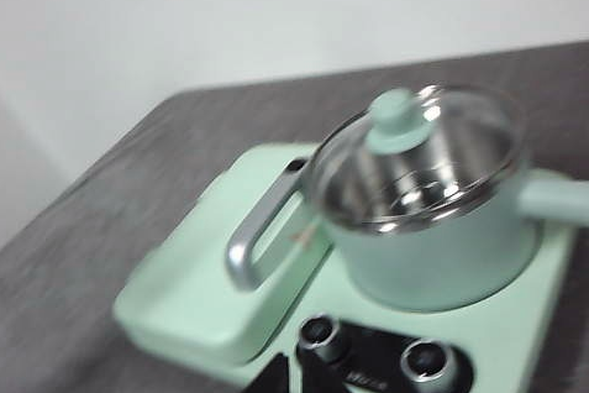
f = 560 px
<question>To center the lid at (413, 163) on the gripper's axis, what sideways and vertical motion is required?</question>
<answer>The gripper should go 3.6 in to the right and 1.2 in down.</answer>
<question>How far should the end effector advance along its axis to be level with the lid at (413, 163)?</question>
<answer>12.4 in more.</answer>
